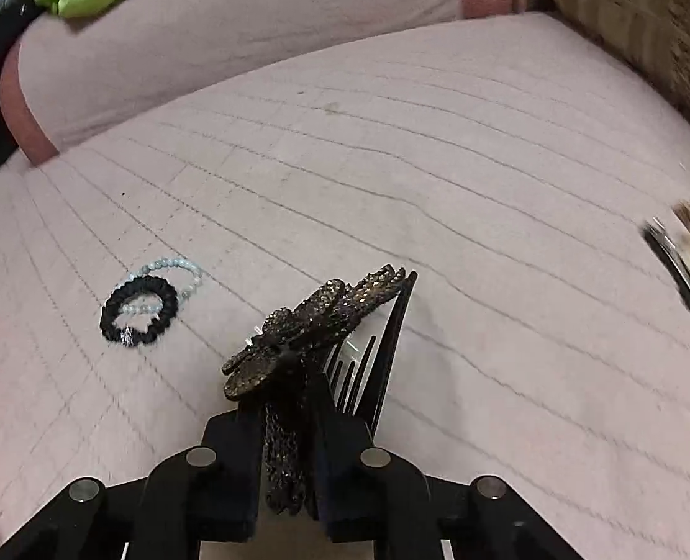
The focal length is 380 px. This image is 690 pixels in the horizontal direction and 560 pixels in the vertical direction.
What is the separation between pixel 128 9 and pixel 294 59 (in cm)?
23.4

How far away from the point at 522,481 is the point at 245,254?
0.663ft

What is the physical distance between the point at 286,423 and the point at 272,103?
1.035 ft

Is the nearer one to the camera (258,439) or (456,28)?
(258,439)

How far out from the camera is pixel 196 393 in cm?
18.9

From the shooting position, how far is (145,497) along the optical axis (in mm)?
58

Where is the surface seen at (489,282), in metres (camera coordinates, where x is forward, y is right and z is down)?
(0.193, 0.077, 0.001)

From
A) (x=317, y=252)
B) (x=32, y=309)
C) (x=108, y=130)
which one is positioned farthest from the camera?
(x=108, y=130)

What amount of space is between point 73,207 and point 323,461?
38.1 cm

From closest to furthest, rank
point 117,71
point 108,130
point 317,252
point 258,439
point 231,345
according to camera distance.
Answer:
point 258,439
point 231,345
point 317,252
point 117,71
point 108,130

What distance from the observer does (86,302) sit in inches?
9.43

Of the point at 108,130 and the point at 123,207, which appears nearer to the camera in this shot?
the point at 123,207

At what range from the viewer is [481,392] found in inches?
6.45

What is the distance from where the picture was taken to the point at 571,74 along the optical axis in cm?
28.8

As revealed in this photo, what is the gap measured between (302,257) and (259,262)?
0.03 meters

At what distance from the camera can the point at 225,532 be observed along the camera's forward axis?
6.1 centimetres

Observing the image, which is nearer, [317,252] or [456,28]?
[317,252]

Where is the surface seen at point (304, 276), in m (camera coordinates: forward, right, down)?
(0.218, -0.023, -0.002)

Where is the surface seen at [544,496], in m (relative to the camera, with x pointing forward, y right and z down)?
(0.130, 0.091, 0.091)

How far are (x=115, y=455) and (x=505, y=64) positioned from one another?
448 millimetres

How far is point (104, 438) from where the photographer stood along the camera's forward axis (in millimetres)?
179

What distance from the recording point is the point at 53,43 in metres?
0.34

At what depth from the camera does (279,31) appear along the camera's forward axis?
39.2 cm
